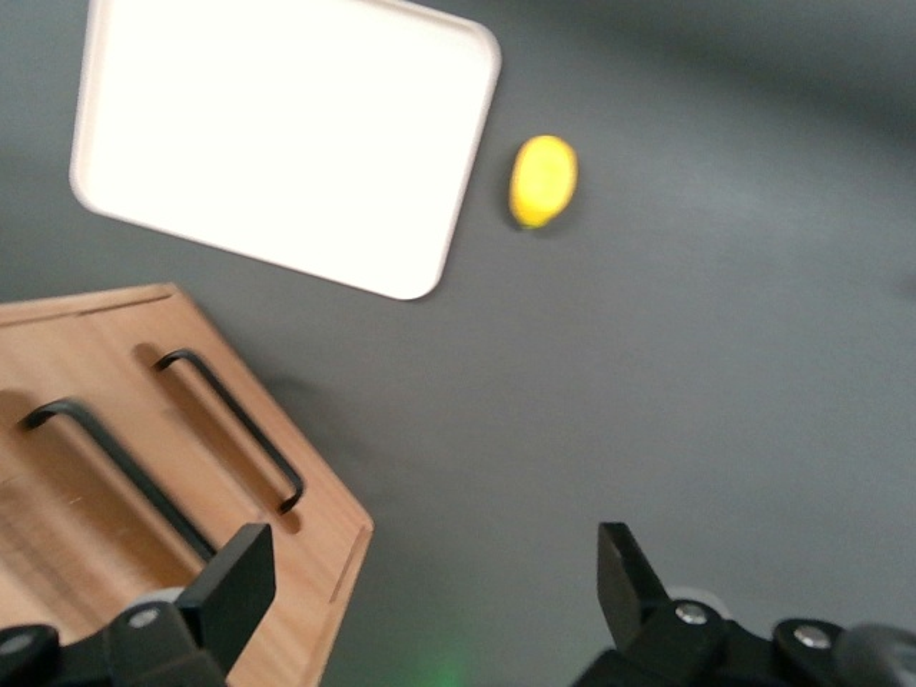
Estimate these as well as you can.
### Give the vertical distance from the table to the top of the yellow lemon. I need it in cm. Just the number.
4.0

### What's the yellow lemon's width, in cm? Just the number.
6.0

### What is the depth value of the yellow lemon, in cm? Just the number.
50.8

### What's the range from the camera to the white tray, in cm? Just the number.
54.1

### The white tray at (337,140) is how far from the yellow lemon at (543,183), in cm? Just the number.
20.8

